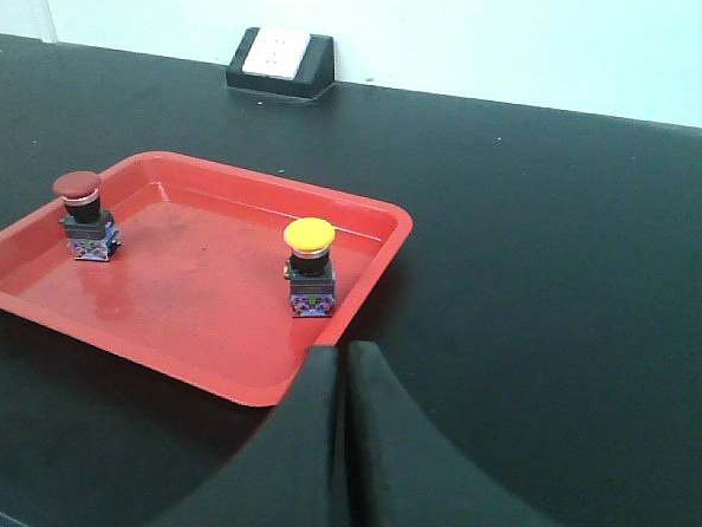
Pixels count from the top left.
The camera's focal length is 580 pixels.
How far away from the viewer does the spot at (19, 154) sit in metres? Number only.
0.718
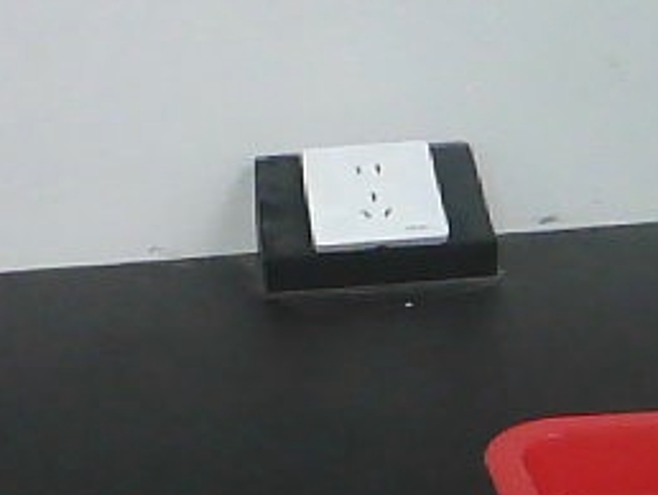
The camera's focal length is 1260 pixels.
How far away from the viewer does the spot at (312, 396) sit in metres? Number only.
0.638
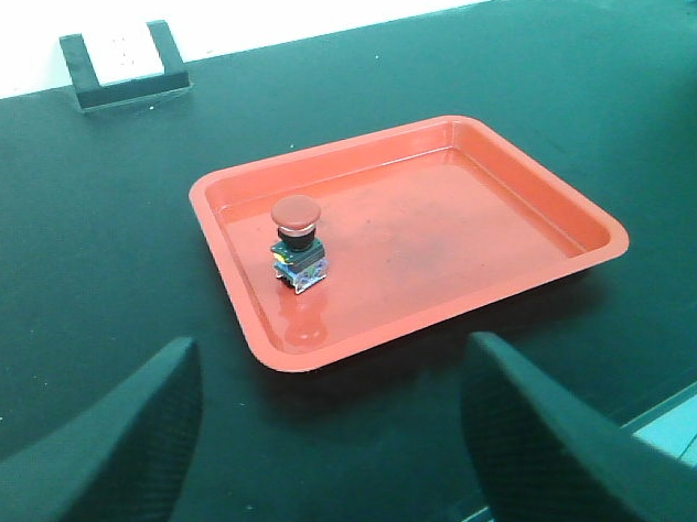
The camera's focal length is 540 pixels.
How far away from the viewer does the spot at (548, 251) sit in metres? Number only.
0.493
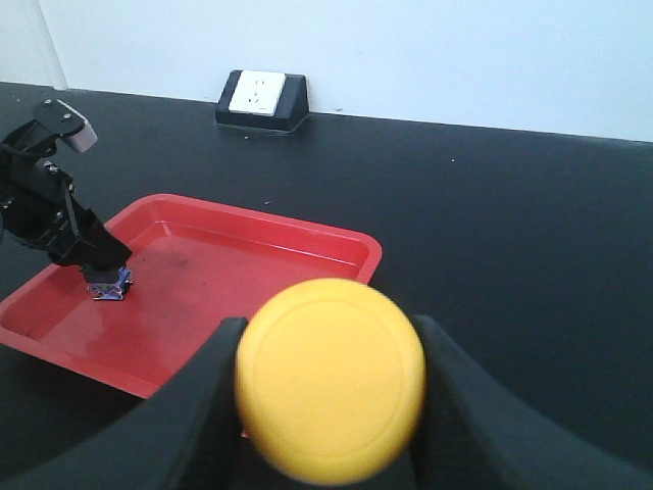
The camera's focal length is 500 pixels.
How far away from the viewer does the spot at (300, 81) sit in metres? Number only.
0.893
